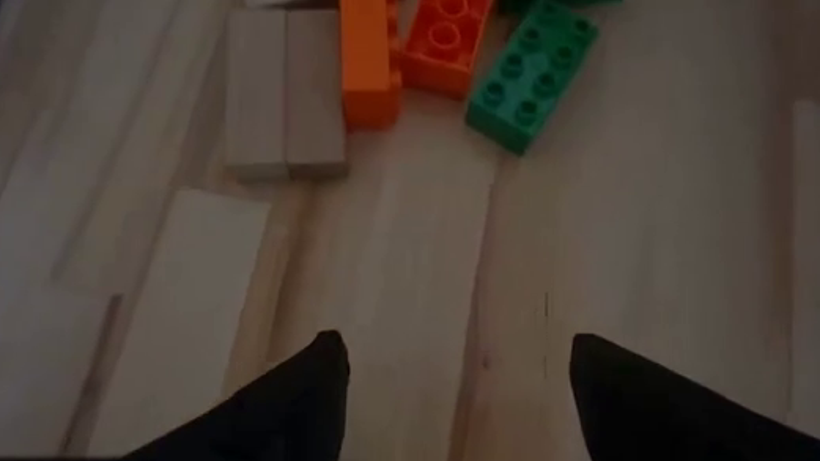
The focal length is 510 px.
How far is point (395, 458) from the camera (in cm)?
20.0
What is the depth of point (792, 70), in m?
0.251
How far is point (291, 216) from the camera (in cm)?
22.1
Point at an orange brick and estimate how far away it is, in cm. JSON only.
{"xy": [370, 13], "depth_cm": 21.1}
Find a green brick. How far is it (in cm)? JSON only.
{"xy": [513, 101], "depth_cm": 21.8}
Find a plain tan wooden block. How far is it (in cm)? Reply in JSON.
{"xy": [257, 25], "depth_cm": 22.7}
